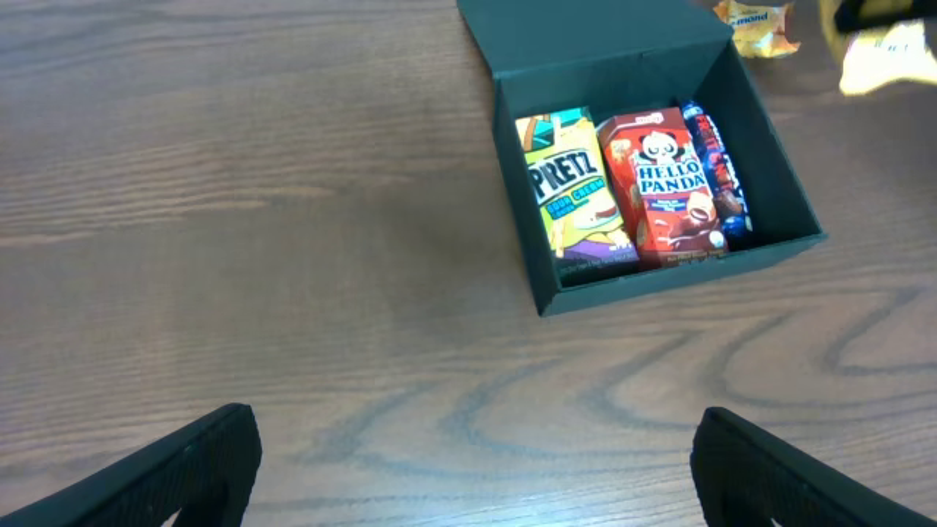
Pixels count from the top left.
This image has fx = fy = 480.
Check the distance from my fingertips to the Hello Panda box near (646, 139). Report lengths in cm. 35
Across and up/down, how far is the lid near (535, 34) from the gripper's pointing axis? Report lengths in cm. right 5, then up 7
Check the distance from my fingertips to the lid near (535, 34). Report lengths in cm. 39
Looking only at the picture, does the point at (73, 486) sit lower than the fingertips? yes
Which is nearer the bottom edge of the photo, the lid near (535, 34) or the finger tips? the finger tips
